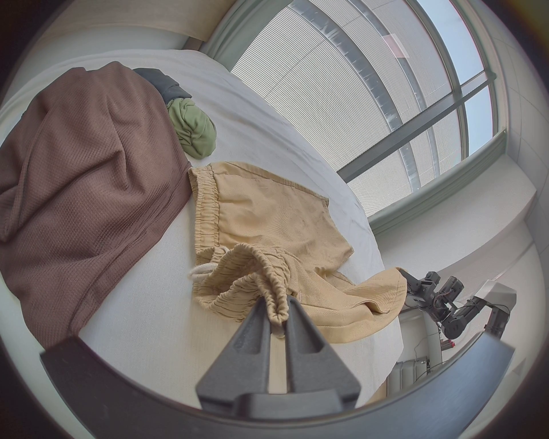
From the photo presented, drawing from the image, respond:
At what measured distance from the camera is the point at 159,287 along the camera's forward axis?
117 millimetres

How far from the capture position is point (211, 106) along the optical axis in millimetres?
321

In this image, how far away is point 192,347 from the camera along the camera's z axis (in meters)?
0.107

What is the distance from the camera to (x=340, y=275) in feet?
1.200

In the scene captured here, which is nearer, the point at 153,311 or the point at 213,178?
the point at 153,311

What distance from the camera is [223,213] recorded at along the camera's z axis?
0.592 ft

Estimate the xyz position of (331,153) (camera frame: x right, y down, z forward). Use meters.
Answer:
(0.538, -0.638, 1.282)

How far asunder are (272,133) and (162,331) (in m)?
0.619

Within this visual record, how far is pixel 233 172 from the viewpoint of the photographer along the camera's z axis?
0.239m

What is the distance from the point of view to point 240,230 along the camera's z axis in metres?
0.187

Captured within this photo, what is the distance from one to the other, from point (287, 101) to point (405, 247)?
210.4 centimetres

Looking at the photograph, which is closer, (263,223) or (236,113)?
(263,223)

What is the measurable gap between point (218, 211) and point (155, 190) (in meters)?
0.078

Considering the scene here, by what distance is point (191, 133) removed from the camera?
20.6 cm

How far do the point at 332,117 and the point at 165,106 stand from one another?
1.265 metres

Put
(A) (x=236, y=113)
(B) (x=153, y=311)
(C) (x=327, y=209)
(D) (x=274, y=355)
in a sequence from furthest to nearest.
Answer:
(C) (x=327, y=209)
(A) (x=236, y=113)
(D) (x=274, y=355)
(B) (x=153, y=311)

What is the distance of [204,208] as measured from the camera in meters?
0.170

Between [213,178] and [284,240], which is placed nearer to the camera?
[213,178]

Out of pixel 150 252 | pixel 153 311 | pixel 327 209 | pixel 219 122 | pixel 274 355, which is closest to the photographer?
pixel 153 311

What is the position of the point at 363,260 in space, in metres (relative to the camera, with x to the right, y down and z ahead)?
(0.398, 0.178, 0.592)

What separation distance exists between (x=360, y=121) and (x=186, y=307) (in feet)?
5.063

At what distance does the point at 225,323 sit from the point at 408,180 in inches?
78.89

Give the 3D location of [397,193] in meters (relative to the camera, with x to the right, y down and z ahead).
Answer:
(1.442, -0.321, 1.409)
